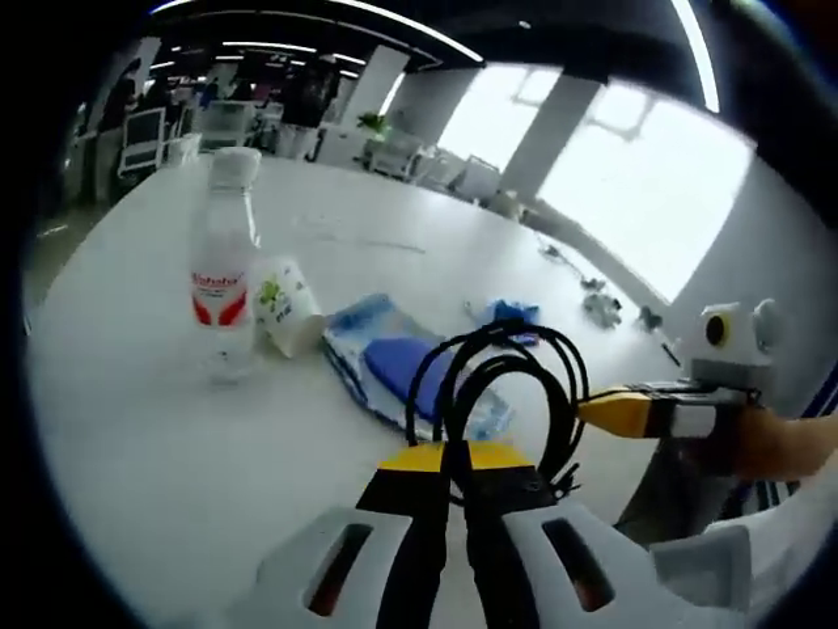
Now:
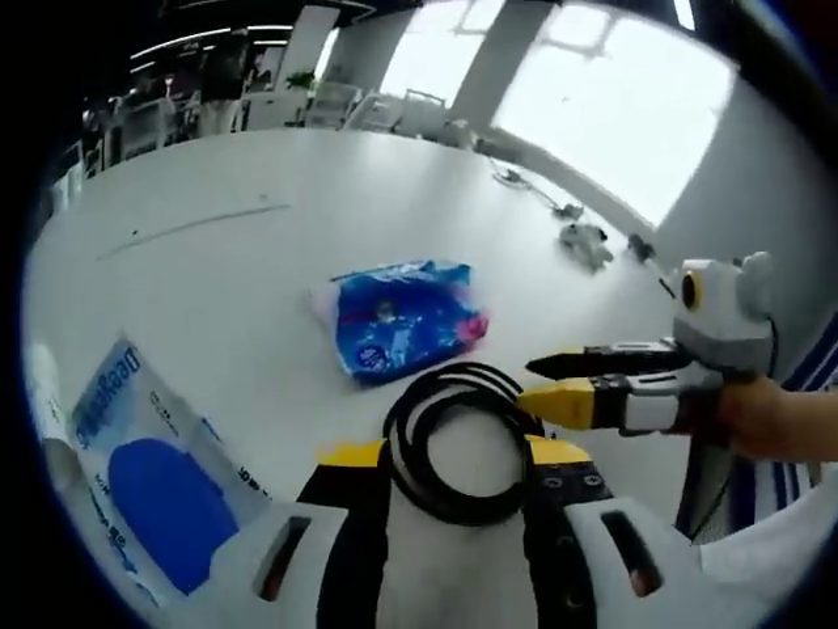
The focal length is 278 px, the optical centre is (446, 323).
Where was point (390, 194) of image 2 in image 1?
[481, 257]
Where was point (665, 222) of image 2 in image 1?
[678, 297]
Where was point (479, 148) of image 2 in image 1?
[524, 219]
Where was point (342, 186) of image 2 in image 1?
[453, 245]
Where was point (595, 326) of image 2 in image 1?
[599, 356]
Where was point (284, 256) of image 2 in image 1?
[441, 282]
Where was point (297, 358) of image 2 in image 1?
[465, 329]
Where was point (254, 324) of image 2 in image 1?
[440, 310]
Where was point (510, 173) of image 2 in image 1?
[550, 248]
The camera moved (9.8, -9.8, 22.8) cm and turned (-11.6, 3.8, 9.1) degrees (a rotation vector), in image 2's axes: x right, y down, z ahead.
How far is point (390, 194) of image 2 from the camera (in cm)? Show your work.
Same point in image 1: (481, 257)
Lens distortion: too large to triangulate
Depth by eye ≈ 41.2 cm
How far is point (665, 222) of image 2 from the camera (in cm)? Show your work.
Same point in image 1: (678, 297)
Lens distortion: too large to triangulate
Depth by eye ≈ 138.1 cm
